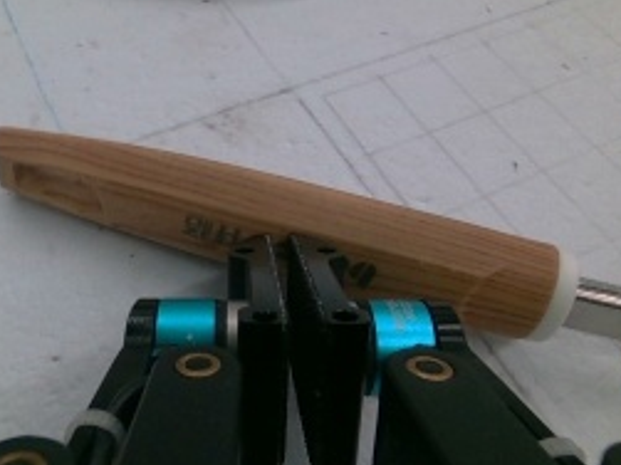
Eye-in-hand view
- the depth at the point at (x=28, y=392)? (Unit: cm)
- 9.9 centimetres, roughly.
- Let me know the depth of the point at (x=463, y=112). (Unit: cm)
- About 16.0 centimetres.
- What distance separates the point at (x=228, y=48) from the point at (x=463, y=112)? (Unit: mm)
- Estimated: 71 millimetres.
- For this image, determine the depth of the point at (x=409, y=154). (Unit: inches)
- Roughly 5.8 inches.
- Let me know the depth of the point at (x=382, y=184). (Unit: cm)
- Estimated at 14.2 centimetres.
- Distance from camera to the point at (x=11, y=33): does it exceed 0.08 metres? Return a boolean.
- True
